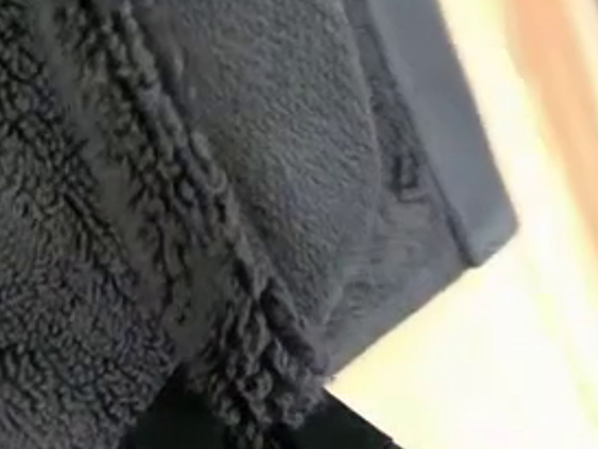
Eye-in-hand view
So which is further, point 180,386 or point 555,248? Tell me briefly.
point 555,248
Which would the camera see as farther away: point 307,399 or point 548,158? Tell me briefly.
point 548,158
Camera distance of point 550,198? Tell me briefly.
Roughly 18.6 cm from the viewpoint.
